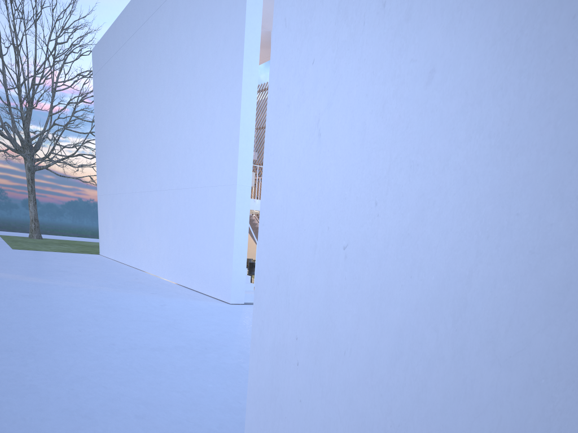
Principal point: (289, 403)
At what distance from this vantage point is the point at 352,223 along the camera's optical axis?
3.09ft

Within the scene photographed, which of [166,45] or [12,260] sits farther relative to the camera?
[12,260]

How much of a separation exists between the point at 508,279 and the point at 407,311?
7.7 inches

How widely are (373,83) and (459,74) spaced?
200mm

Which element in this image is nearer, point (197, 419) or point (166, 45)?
point (197, 419)

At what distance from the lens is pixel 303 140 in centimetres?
105

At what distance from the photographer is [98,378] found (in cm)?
266

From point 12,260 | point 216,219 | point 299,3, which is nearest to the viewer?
point 299,3

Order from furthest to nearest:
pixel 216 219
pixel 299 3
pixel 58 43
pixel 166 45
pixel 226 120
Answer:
pixel 58 43 → pixel 166 45 → pixel 216 219 → pixel 226 120 → pixel 299 3

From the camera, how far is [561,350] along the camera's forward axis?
62 centimetres

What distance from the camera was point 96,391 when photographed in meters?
2.46

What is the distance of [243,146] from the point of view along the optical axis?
5.31 m

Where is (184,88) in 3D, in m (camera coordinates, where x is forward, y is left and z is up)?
(6.36, 1.43, 4.31)

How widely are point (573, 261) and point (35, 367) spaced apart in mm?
2833

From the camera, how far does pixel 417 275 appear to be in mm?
815

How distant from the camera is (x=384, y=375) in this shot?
91cm

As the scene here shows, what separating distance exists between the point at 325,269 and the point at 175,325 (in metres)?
3.48

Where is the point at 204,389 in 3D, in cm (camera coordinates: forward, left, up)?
(265, 48, 8)

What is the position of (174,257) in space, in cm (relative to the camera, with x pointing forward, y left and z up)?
(738, 182, 231)

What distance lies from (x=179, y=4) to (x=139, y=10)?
192 cm

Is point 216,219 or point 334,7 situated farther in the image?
point 216,219

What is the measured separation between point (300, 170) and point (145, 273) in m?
8.18

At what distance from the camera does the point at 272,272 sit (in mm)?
1216
